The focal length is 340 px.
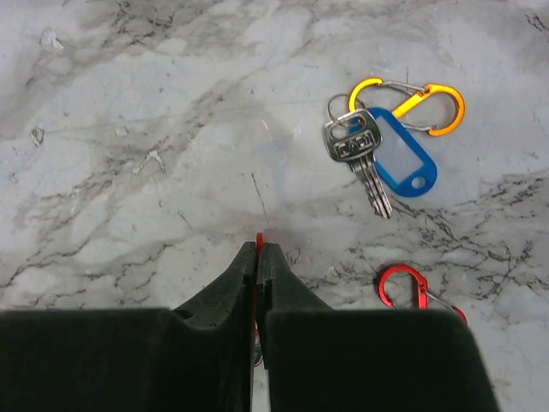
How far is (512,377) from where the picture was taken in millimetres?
171

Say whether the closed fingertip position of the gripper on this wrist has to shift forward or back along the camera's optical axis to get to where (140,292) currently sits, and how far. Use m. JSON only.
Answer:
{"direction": "forward", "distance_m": 0.021}

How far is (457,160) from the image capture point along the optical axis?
159mm

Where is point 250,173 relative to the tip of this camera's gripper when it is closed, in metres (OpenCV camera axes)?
(-0.006, -0.034, 0.013)

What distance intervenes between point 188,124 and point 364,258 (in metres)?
0.106

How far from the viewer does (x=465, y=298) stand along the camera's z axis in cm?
16.7

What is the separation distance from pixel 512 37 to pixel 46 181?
0.230m

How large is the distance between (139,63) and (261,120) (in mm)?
63

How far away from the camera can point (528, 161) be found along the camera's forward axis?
0.519ft

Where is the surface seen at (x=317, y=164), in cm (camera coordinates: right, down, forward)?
(2.0, -2.1, 16.1)

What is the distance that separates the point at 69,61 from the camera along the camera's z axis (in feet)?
0.516

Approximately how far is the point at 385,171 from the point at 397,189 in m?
0.011

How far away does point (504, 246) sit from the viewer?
163 mm

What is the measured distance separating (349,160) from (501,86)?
0.078m

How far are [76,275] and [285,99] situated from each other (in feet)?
0.446

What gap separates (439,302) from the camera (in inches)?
6.55

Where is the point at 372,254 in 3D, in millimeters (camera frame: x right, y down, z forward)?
(47, 23, 165)

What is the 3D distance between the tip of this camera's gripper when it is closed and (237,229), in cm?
2.1

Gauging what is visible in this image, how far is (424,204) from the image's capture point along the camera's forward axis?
16.2 centimetres

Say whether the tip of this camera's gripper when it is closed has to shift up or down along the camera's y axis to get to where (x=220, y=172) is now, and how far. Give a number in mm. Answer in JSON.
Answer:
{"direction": "up", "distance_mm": 35}

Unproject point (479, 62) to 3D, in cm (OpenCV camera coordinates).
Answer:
(9.3, -6.7, 15.3)

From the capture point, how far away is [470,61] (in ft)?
0.503
